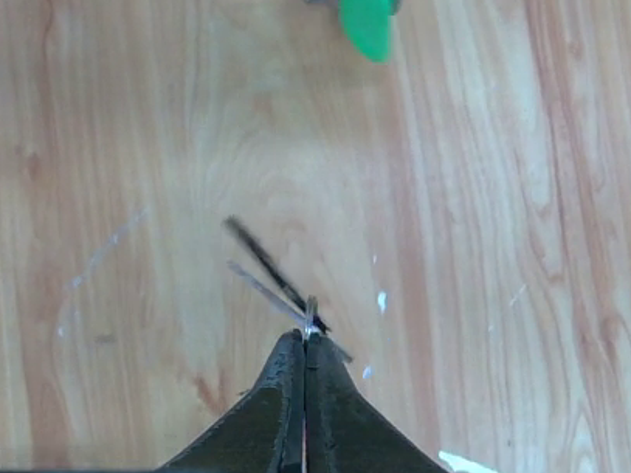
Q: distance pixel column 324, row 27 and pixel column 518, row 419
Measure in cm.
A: They're about 16.1 centimeters apart.
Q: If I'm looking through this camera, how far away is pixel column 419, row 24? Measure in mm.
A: It's roughly 254 millimeters from the lens.
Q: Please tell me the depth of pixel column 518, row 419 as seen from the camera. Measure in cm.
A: About 23.8 centimeters.
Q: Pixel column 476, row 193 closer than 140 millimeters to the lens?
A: nope
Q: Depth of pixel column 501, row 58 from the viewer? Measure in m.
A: I'd estimate 0.252 meters.
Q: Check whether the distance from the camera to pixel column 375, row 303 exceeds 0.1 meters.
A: yep
